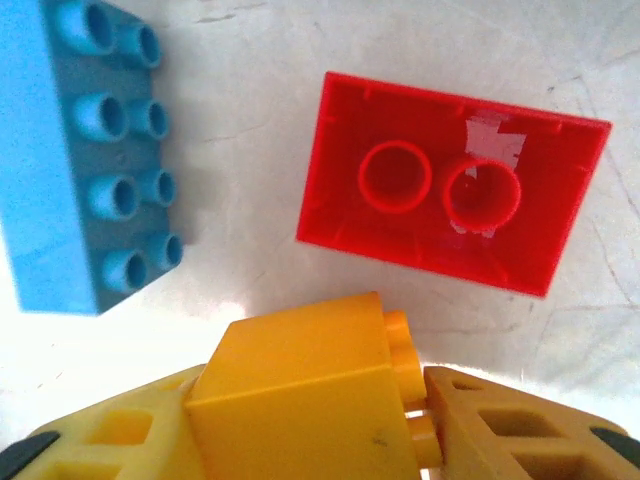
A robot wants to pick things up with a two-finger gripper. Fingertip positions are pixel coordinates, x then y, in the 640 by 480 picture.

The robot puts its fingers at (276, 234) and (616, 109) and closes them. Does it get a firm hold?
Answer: Yes

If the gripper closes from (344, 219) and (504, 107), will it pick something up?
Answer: No

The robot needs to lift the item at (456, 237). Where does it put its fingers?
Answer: [[399, 290], [464, 43]]

